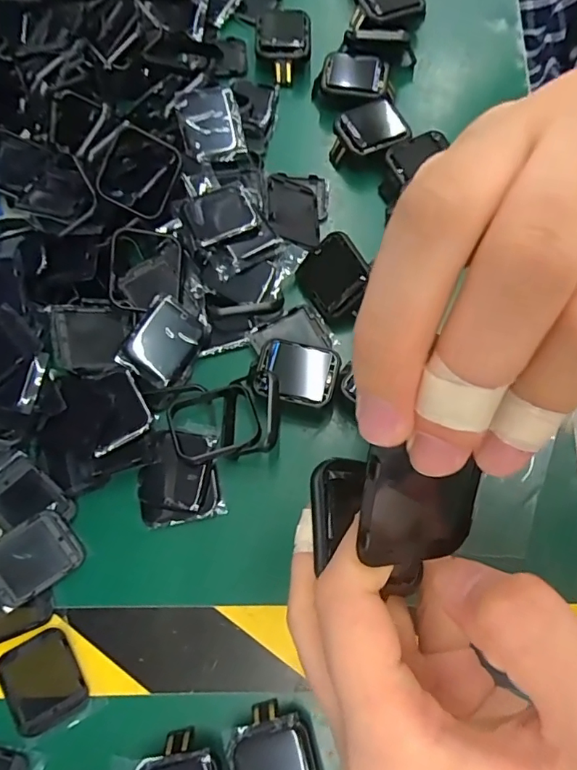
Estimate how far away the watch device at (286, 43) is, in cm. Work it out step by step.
Opposite edges: (282, 9), (282, 87)
Real size ~ 5.2 cm
Apparent size = 87 - 9 = 78 px
Focal length ~ 500 px
Distance from the camera = focal length * real size / apparent size = 500 * 5.2 / 78 = 33.3 cm
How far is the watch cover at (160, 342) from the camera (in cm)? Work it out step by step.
Opposite edges: (187, 310), (142, 378)
Real size ~ 4.3 cm
Apparent size = sqrt((187 - 142)**2 + (378 - 310)**2) = 82 px
Distance from the camera = focal length * real size / apparent size = 500 * 4.3 / 82 = 26.2 cm
